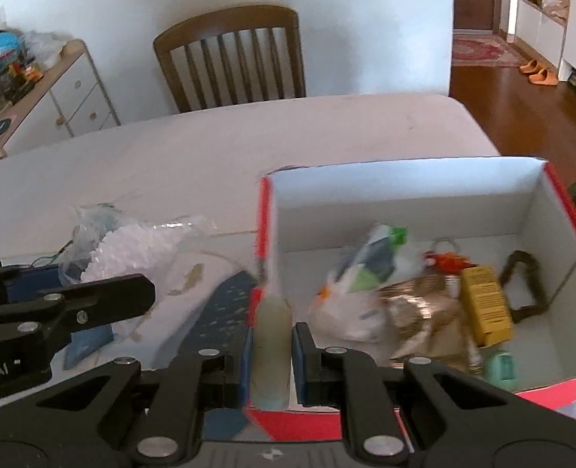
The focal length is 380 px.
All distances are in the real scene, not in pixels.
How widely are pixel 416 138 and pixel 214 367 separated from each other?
495mm

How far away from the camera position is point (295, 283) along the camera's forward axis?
38.5 centimetres

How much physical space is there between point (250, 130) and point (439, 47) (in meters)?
0.974

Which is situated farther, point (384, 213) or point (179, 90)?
point (179, 90)

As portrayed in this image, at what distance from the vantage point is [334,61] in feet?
4.024

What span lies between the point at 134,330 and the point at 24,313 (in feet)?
0.976

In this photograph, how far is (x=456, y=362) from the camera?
0.956ft

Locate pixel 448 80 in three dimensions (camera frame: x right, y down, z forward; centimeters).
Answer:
(60.0, -57.2, 126.6)

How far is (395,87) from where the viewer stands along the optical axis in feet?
4.260

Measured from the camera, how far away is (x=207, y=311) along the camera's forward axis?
378 mm

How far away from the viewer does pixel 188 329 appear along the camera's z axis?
36.7 cm

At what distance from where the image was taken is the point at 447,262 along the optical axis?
0.350 metres

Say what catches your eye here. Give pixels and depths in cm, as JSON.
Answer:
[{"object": "white plastic bag", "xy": [358, 290], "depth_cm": 32.0}, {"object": "wooden chair", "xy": [231, 58], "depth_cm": 112.3}, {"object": "table", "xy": [224, 145], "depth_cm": 56.1}, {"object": "yellow carton", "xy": [486, 305], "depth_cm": 30.2}, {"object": "crumpled gold wrapper", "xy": [424, 315], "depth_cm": 29.0}]

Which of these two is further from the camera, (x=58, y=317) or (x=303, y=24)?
(x=303, y=24)

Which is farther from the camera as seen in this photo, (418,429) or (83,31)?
(83,31)

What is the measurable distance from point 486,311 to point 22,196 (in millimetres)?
730

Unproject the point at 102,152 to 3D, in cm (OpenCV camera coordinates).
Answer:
(-32.8, -14.7, 61.8)

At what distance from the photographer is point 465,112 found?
0.545m
